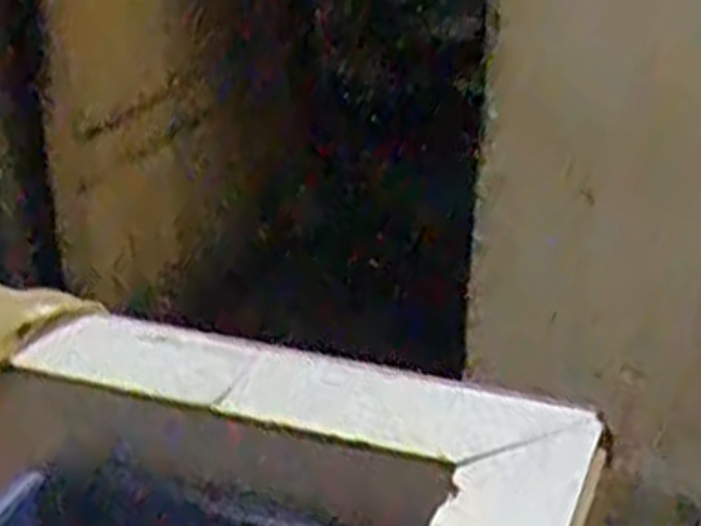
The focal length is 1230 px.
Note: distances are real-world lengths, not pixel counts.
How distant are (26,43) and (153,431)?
16.35 inches

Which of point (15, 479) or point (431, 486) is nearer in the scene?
point (431, 486)

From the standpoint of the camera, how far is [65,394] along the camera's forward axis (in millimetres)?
1045

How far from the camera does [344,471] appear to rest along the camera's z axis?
99.1 cm

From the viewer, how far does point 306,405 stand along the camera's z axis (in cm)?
98.4

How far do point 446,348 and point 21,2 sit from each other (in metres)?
0.537

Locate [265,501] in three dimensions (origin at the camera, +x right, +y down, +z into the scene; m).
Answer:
(-0.068, 0.192, 0.995)

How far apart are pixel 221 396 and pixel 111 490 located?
13.1 centimetres

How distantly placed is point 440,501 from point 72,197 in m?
0.575

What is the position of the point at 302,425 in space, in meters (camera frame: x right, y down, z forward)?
(-0.038, 0.129, 0.978)

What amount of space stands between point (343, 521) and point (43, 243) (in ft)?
1.708

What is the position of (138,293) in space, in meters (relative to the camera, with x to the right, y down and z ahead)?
(-0.221, 0.032, 1.282)

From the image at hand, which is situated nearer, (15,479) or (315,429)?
(315,429)

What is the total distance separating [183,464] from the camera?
40.10 inches

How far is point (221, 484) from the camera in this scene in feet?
3.315

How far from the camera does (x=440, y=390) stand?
98.2cm

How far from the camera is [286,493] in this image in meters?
1.007

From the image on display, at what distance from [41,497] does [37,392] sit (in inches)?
3.56

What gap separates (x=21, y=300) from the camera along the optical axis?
1089mm

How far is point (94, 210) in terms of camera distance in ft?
4.199
